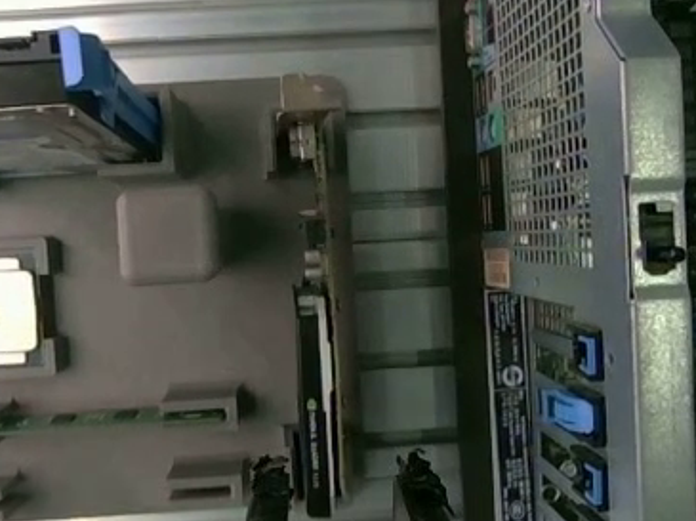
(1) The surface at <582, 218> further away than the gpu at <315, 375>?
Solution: No
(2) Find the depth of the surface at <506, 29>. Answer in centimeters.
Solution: 30.6cm
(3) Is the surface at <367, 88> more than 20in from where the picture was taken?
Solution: No
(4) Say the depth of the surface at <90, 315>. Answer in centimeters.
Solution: 35.7cm
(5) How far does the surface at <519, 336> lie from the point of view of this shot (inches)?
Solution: 14.3in
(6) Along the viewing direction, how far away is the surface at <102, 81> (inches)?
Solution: 8.4in
